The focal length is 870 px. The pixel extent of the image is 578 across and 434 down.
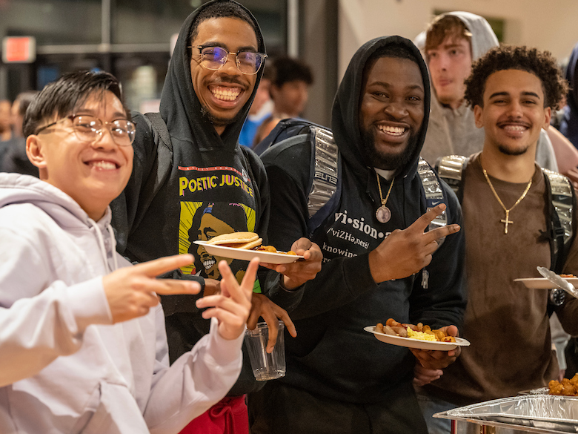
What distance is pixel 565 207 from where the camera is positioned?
251cm

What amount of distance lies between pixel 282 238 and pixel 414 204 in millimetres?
405

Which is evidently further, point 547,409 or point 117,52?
point 117,52

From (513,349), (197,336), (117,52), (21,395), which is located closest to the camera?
(21,395)

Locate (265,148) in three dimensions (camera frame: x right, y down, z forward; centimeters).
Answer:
(-7, -19, 248)

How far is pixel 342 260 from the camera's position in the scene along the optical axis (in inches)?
82.4

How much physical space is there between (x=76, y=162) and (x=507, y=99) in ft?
5.01

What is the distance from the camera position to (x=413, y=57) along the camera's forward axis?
7.56 ft

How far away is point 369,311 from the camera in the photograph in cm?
224

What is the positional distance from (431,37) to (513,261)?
113 centimetres

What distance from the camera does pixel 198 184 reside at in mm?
1957

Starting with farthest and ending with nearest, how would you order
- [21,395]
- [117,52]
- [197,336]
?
[117,52]
[197,336]
[21,395]

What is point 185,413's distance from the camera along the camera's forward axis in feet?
4.90

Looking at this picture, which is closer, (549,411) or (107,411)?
(107,411)

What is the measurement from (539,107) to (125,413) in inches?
66.1

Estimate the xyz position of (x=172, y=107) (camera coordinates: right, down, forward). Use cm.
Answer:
(-28, -26, 205)

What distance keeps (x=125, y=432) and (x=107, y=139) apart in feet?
1.53

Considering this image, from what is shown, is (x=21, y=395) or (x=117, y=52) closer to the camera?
(x=21, y=395)

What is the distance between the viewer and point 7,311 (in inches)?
47.0

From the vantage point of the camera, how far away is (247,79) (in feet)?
6.72

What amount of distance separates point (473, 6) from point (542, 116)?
5.40 meters

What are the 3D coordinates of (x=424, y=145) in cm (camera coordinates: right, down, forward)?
(49, -26, 313)

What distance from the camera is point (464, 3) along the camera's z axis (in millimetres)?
7592
